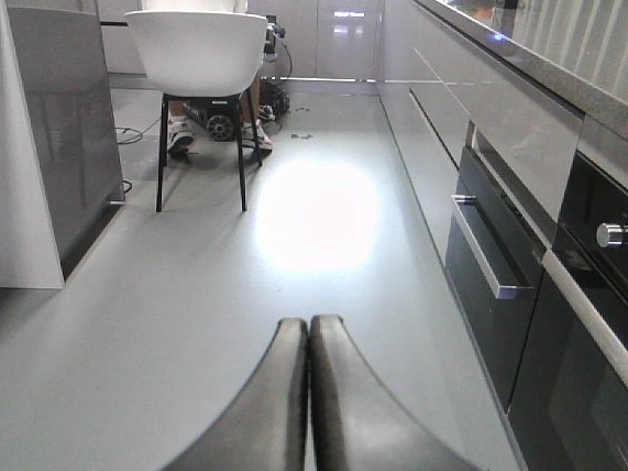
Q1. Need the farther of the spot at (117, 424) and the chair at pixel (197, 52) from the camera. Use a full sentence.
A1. Of the spot at (117, 424) and the chair at pixel (197, 52), the one farther from the camera is the chair at pixel (197, 52).

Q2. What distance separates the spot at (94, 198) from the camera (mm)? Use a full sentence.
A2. From the viewpoint of this photo, the spot at (94, 198) is 1965 mm away.

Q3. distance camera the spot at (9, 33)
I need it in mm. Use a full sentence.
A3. The spot at (9, 33) lies at roughly 1351 mm from the camera.

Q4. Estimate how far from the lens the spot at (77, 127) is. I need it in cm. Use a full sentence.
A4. The estimated depth of the spot at (77, 127) from the camera is 179 cm.

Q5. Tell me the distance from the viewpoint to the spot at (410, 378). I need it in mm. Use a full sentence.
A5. The spot at (410, 378) is at a depth of 1429 mm.

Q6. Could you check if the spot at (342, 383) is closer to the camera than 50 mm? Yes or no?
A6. no

